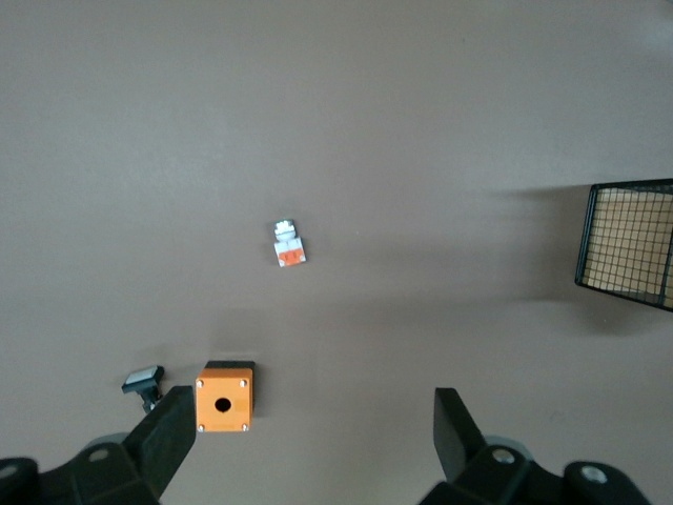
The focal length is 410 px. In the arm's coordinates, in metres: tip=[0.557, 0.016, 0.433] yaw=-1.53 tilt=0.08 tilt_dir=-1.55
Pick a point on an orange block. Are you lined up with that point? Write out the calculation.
Orange block: pixel (225, 399)
Spot straight below the gripper: (308, 272)
Offset right in the picture ≈ -0.119 m
Offset up in the picture ≈ -0.167 m
Picture right, in the arm's axes = (cos(yaw), sin(yaw)) = (cos(-1.53), sin(-1.53)) = (0.041, -0.999)
Picture up, in the arm's axes = (-sin(yaw), cos(yaw)) = (0.999, 0.041)
Move = offset right · picture right + offset up · picture up = -0.119 · (0.041, -0.999) + (-0.167) · (0.999, 0.041) = (-0.172, 0.112) m
New position = tip + move = (0.557, 0.016) + (-0.172, 0.112) = (0.385, 0.128) m
Length of the move = √((-0.172)² + 0.112²) = 0.205 m
Lined up (within 0.02 m)? 0.205 ≥ 0.02, so no
